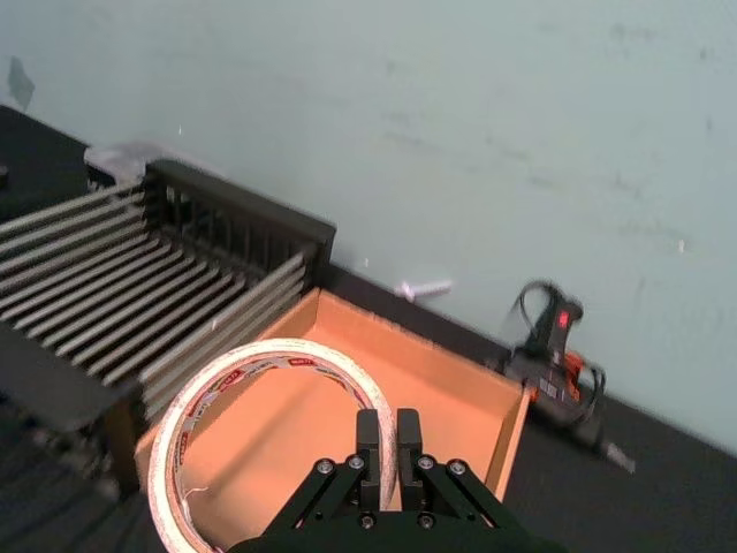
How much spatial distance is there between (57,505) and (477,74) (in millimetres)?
424

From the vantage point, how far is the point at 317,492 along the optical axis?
143 millimetres

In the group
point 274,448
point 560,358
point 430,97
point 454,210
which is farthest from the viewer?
point 454,210

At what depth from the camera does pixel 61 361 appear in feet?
0.785

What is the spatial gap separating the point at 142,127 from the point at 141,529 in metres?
0.532

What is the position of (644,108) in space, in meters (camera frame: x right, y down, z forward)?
(0.201, -0.129, 0.331)

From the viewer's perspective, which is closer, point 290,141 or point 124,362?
point 124,362

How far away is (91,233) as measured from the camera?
0.414 m

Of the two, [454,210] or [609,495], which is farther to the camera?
[454,210]

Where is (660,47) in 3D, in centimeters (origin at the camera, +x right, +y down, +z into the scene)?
(20.1, -16.4, 31.2)

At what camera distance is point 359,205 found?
491 mm

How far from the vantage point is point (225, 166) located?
1.857 feet

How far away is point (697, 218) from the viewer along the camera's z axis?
1.129ft

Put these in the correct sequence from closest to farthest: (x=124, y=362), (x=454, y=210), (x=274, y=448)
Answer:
(x=274, y=448) < (x=124, y=362) < (x=454, y=210)

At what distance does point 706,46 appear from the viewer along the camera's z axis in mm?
301

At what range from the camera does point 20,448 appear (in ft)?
0.934

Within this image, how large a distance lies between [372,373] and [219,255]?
0.203 meters

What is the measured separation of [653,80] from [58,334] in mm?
484

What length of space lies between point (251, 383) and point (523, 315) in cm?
26.1

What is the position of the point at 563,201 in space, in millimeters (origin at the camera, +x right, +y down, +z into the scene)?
(164, -70, 386)

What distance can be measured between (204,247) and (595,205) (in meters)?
0.375

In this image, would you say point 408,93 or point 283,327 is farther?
point 408,93

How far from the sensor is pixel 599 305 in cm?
40.9
